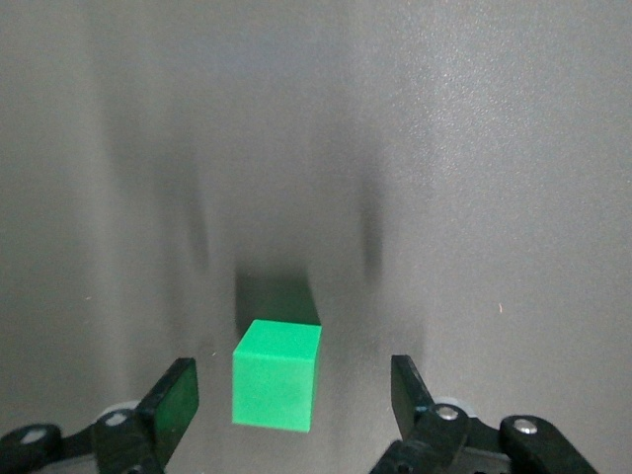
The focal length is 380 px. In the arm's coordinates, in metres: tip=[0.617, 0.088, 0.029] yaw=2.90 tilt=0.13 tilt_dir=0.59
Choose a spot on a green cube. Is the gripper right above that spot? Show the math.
Green cube: at (276, 375)
Where the gripper would land: (295, 385)
Error right in the picture ≈ -0.007 m
Error up in the picture ≈ 0.004 m
Picture right, in the arm's axes = (cos(yaw), sin(yaw)) = (cos(2.90), sin(2.90)) = (-0.971, 0.239)
Picture up, in the arm's axes = (-sin(yaw), cos(yaw)) = (-0.239, -0.971)
Move = error right × picture right + error up × picture up = -0.007 × (-0.971, 0.239) + 0.004 × (-0.239, -0.971) = (0.006, -0.006) m
Target = tip + move = (0.617, 0.088) + (0.006, -0.006) = (0.623, 0.082) m
Length of the move = √(0.006² + (-0.006)²) = 0.008 m
Lined up (within 0.02 m)? 0.008 < 0.02, so yes
